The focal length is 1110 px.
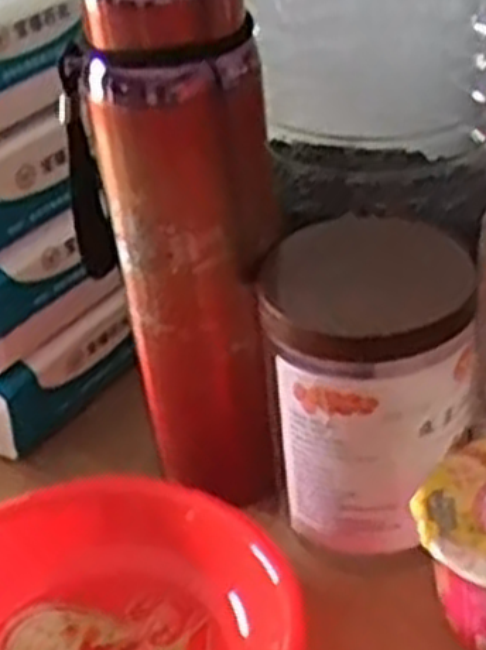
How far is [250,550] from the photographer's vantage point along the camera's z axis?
52.8cm

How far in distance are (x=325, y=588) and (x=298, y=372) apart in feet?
0.42

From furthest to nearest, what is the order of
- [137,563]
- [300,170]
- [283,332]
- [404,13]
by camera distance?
1. [404,13]
2. [300,170]
3. [137,563]
4. [283,332]

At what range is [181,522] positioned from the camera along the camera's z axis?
54.4cm

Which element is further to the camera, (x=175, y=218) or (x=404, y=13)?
(x=404, y=13)

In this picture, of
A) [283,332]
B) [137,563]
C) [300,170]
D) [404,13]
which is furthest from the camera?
[404,13]

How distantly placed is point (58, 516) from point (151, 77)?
0.667 ft

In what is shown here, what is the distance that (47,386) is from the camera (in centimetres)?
62.8

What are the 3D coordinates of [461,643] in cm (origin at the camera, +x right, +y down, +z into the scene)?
(10.0, 14.7, 50.0)

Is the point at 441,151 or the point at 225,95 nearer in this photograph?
the point at 225,95

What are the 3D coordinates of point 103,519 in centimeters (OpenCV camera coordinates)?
(-6.6, 9.2, 52.7)

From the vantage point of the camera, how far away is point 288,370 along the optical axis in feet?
1.61

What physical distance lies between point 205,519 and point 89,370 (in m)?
0.14

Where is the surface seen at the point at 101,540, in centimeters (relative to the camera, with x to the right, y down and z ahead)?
(-6.7, 10.2, 52.6)

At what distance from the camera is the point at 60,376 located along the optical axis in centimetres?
62.9

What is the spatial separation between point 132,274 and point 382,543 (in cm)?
17.6

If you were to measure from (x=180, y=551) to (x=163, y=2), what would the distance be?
0.26 meters

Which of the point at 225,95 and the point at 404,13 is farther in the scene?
the point at 404,13

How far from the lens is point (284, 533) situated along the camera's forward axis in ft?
1.87

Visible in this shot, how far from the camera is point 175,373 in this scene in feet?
1.82

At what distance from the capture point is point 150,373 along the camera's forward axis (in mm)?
559

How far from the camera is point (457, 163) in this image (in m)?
0.73

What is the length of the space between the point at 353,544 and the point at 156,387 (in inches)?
4.97
